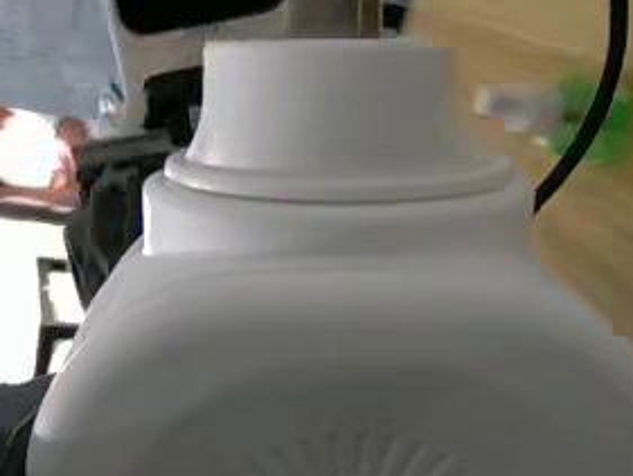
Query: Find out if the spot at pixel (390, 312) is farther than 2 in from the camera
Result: Yes.
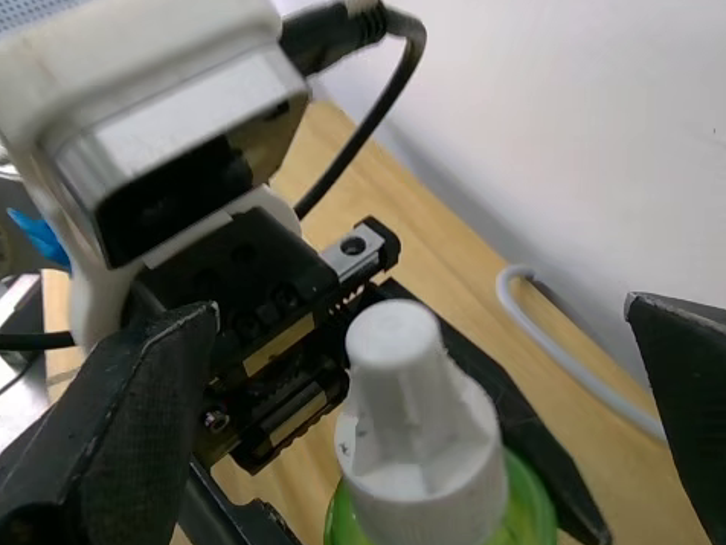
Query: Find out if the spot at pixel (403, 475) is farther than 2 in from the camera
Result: Yes.
